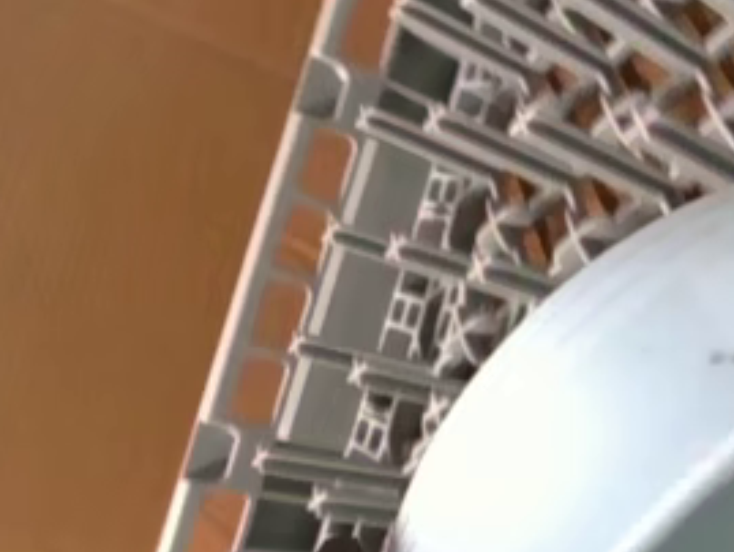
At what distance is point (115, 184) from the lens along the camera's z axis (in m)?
0.60

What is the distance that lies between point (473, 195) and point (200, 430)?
0.588 feet

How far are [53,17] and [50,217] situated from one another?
0.13 m

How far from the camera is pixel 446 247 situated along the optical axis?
45.0 cm

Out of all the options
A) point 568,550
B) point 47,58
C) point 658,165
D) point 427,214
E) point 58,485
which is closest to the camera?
point 568,550

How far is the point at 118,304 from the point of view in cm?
61.4

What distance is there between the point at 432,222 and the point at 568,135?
116 millimetres

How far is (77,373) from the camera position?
60.7cm

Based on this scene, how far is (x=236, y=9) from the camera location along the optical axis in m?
0.63

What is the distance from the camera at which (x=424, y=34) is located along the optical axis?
461mm

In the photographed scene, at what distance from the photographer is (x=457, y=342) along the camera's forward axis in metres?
0.42

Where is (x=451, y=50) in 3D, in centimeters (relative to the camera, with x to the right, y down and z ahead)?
(4.3, -11.4, 44.7)

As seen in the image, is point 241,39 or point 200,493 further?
point 241,39

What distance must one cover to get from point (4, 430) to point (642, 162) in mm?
446

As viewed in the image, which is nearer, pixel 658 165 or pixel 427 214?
pixel 658 165

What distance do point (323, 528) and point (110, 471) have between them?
9.09 inches

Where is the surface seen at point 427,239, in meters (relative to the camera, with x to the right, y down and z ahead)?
(0.032, -0.020, 0.474)

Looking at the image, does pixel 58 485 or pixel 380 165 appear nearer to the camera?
pixel 380 165

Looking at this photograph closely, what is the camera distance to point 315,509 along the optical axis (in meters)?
0.46

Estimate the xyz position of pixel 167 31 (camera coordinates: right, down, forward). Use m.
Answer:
(-0.135, -0.166, 0.602)

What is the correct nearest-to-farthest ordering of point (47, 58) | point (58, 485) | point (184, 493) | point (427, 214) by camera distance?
point (184, 493) → point (427, 214) → point (47, 58) → point (58, 485)

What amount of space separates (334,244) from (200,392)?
0.25 meters

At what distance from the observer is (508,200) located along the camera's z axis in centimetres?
42.3
